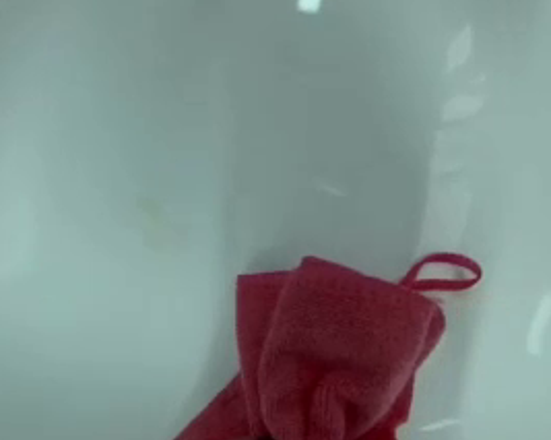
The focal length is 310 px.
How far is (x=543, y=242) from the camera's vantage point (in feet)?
0.387

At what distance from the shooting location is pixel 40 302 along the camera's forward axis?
5.36 inches

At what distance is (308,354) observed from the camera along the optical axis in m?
0.097

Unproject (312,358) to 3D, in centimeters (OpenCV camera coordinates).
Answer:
(1.2, 4.6, 9.6)

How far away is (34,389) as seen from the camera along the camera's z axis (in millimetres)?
129

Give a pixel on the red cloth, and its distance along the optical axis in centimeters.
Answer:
[327,346], 9.7 centimeters

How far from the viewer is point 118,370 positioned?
0.422ft

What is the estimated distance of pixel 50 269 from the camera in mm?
139

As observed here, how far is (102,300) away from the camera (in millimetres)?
135

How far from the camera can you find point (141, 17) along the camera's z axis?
14.6 cm
